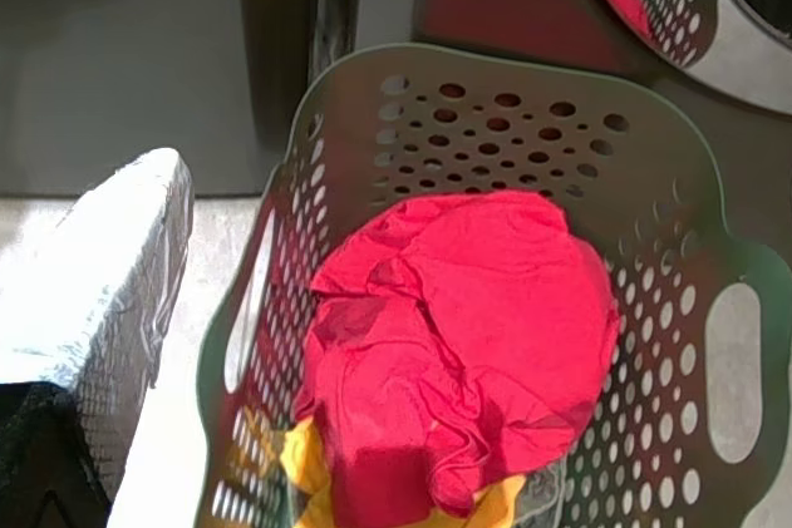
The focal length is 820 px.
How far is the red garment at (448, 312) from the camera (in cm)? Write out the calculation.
Real span ≈ 22.6 cm
Opposite edges: (430, 197), (477, 490)
Span in the image = √((477 − 430)² + (490 − 197)²) = 297 px
Distance from the camera = focal length × real span / span in the image = 820 × 22.6 / 297 = 62.4 cm
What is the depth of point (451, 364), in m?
0.595
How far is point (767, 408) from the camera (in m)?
0.417
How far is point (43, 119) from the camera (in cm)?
64.0
